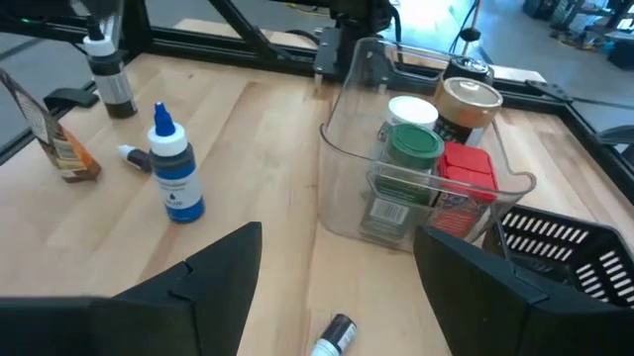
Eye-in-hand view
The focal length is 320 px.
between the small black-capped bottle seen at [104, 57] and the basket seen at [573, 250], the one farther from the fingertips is the small black-capped bottle.
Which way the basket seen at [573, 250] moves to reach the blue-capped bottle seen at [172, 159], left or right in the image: left.
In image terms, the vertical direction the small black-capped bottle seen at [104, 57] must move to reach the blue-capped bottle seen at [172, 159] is down.
